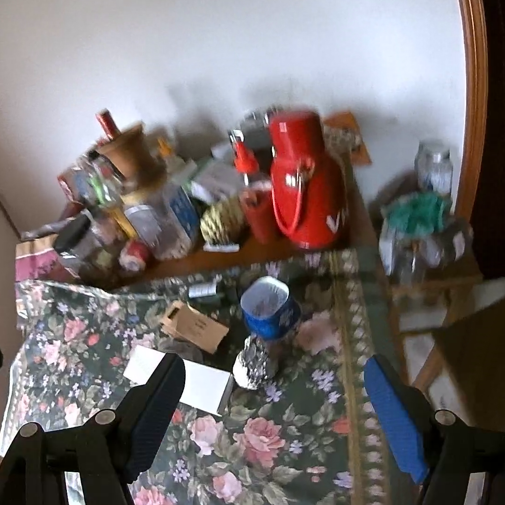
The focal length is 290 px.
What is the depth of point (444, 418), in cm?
7.3
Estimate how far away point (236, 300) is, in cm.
38.8
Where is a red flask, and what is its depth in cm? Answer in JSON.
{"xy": [310, 203], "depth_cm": 34.6}
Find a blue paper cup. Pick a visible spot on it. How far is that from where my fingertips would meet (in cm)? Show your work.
Where the fingertips would meet: pixel (274, 365), depth: about 12.9 cm
Blue paper cup: pixel (271, 311), depth: about 33.3 cm
Forward = object depth - fingertip depth = 33.3 - 12.9 = 20.4 cm
Right of the fingertips: about -0.2 cm
Down from the fingertips: about -0.7 cm
Total distance = sqrt(forward^2 + right^2 + down^2) = sqrt(20.4^2 + (-0.2)^2 + (-0.7)^2) = 20.4 cm
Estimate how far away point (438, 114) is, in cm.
52.8
